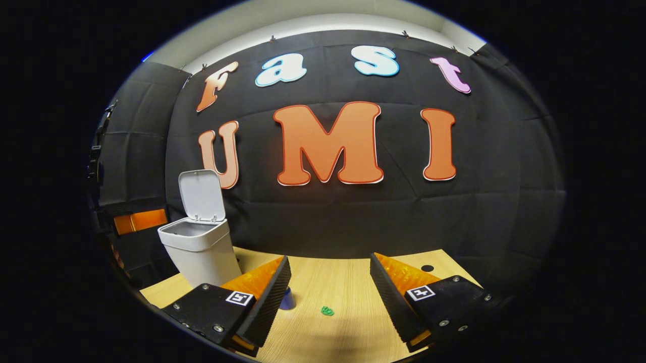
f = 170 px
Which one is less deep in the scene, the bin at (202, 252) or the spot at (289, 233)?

the bin at (202, 252)

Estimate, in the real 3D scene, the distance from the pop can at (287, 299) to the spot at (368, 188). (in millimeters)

roughly 462 mm

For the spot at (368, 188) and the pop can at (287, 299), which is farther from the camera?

the spot at (368, 188)

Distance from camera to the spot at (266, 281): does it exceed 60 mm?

yes

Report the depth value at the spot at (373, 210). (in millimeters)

roughly 543 mm

